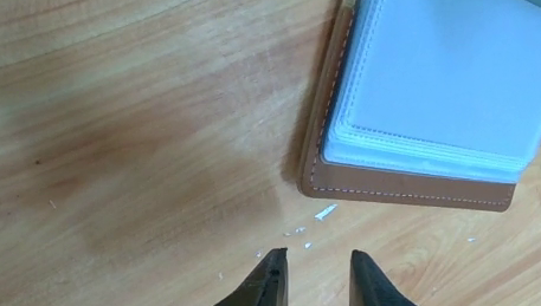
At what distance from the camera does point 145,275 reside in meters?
0.157

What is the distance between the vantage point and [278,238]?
6.78 inches

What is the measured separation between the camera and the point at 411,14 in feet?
0.487

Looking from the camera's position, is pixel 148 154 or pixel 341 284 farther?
pixel 341 284

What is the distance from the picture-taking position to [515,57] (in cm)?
16.8

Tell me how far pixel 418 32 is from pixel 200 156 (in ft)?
0.242

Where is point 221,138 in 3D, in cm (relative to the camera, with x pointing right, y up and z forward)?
(-1.4, 0.4, 15.2)

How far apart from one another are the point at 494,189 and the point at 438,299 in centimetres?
5.9

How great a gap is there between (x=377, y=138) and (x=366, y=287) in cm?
6.3

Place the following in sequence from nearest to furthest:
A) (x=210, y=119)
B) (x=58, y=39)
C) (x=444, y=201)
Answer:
(x=58, y=39) → (x=210, y=119) → (x=444, y=201)

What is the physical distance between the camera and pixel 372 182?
0.551 feet

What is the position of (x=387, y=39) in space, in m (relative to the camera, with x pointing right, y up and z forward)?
(0.034, 0.032, 0.148)

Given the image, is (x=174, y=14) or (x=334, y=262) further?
(x=334, y=262)

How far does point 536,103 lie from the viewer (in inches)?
7.04

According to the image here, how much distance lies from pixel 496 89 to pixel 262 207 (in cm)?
8.9

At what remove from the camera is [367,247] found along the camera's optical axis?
19.0cm

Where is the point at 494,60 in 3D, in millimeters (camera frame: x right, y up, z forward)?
(74, 30, 165)

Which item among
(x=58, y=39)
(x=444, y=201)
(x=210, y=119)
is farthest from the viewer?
(x=444, y=201)

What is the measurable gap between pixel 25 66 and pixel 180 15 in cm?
3.9

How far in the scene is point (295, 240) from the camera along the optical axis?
17.5cm

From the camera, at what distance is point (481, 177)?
7.27 inches

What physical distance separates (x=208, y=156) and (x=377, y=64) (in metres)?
0.056

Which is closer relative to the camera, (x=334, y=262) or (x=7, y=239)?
(x=7, y=239)
